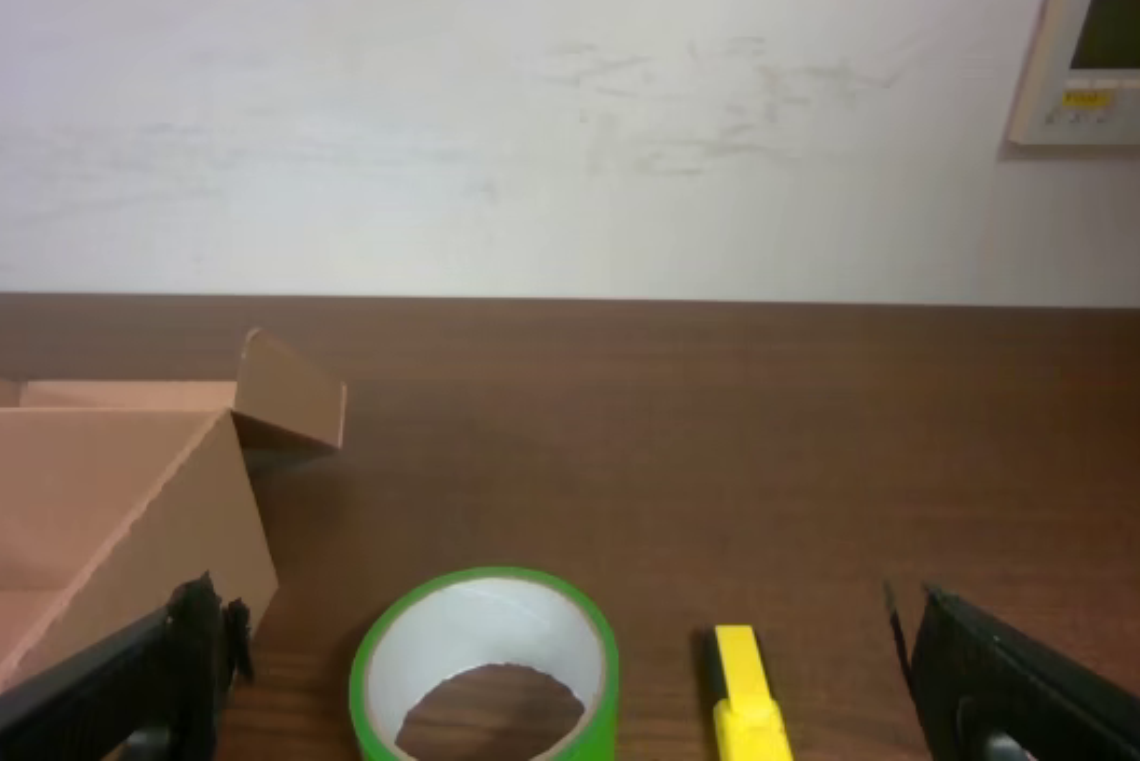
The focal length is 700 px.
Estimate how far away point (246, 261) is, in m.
0.62
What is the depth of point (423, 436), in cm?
43.5
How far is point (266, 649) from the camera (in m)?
0.29
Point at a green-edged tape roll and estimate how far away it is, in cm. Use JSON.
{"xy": [481, 617], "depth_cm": 27.3}
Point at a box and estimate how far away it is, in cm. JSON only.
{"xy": [74, 499], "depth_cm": 29.8}
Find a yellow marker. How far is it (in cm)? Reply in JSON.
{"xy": [748, 727], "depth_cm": 24.9}
